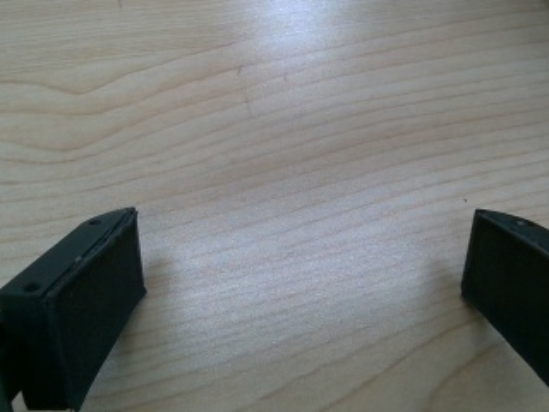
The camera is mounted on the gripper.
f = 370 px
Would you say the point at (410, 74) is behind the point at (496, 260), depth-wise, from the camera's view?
yes
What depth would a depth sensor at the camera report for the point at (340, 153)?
It's 12.0 cm away.
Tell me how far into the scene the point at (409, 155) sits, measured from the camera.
I'd estimate 12.0 cm.
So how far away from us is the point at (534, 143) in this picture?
It's roughly 12.3 cm from the lens.
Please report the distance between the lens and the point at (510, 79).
Maybe 13.6 cm.
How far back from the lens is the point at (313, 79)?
Somewhere near 13.5 cm.
